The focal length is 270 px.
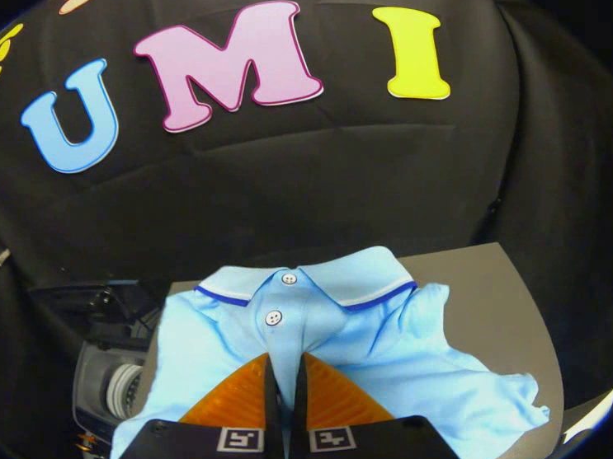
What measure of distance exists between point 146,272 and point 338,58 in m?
0.888

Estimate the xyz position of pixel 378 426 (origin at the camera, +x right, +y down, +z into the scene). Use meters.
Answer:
(0.025, 0.072, 0.063)

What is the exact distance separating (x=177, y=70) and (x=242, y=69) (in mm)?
142

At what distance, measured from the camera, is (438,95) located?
20.11 inches

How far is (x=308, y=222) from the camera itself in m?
0.733

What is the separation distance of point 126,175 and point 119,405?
68.9 cm

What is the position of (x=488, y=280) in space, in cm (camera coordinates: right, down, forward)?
(18.6, 5.4, 22.4)

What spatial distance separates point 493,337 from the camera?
6.92 inches

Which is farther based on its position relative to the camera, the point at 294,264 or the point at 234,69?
the point at 294,264

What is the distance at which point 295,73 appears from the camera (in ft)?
1.573

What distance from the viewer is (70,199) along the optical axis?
1.820 ft

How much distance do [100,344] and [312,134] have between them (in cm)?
76.3

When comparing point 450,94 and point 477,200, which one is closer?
point 450,94

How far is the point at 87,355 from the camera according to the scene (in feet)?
1.416

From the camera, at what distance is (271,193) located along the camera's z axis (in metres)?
0.665

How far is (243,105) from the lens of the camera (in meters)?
0.517

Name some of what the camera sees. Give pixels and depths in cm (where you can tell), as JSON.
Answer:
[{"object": "grey table", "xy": [488, 289], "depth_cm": 21.6}, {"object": "light blue polo shirt", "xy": [413, 372]}, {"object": "small grey washing machine", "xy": [108, 389], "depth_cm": 43.1}]

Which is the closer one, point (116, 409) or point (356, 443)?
point (356, 443)
